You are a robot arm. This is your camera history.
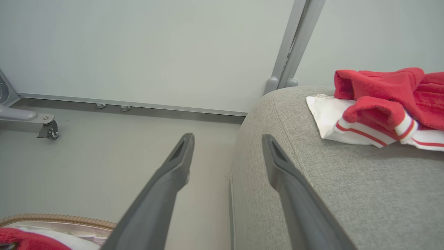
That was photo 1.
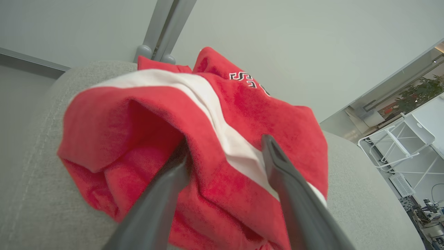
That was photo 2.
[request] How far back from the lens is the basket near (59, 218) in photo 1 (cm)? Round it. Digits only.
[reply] 29
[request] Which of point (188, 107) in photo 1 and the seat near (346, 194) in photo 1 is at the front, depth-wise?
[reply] seat near (346, 194) in photo 1
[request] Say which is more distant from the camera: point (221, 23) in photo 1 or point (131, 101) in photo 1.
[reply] point (131, 101) in photo 1
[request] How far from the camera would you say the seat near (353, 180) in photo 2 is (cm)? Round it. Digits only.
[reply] 41
